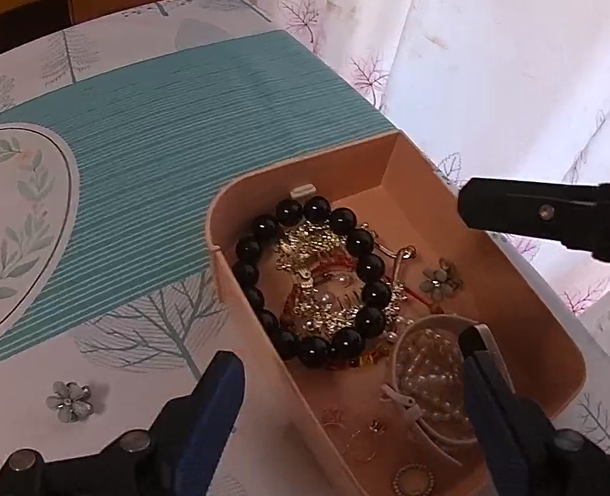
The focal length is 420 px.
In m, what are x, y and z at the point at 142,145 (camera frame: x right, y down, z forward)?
(-0.117, -0.072, 0.279)

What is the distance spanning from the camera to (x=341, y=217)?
223 millimetres

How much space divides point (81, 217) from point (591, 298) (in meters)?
0.422

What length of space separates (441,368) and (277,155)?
0.178 meters

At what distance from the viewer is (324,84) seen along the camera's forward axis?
1.129 ft

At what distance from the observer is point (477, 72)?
346 mm

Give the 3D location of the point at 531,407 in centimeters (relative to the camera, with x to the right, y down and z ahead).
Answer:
(5.2, 3.8, 8.2)

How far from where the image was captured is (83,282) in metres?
0.215

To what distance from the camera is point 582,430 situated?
190mm

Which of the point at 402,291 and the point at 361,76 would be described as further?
the point at 361,76

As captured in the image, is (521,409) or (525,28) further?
(525,28)

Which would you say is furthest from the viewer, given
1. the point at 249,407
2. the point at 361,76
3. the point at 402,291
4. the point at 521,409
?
the point at 361,76

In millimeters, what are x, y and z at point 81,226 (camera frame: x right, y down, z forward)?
(-140, -13, 235)

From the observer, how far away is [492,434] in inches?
3.36

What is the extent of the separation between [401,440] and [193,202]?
0.182 m

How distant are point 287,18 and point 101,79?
438mm

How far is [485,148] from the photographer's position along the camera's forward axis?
39.9cm

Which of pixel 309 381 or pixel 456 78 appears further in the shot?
pixel 456 78

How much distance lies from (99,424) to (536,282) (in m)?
0.273

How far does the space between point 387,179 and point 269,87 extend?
0.138 metres

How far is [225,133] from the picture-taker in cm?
29.4

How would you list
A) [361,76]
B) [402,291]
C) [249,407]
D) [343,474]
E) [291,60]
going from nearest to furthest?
1. [343,474]
2. [249,407]
3. [402,291]
4. [291,60]
5. [361,76]

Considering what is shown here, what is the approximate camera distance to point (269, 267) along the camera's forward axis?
22.7cm
